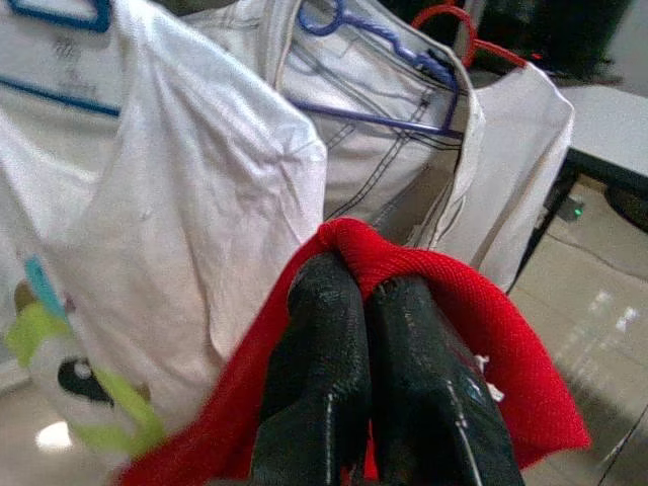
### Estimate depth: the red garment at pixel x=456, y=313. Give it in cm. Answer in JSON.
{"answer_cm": 8.3}

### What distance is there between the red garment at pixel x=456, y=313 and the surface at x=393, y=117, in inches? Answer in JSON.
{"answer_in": 14.0}

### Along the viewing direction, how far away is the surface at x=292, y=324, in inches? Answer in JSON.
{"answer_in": 2.8}

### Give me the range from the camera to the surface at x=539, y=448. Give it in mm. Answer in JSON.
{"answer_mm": 81}

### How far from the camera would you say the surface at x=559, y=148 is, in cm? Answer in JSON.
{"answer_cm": 49.2}

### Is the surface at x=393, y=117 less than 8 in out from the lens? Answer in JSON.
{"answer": false}

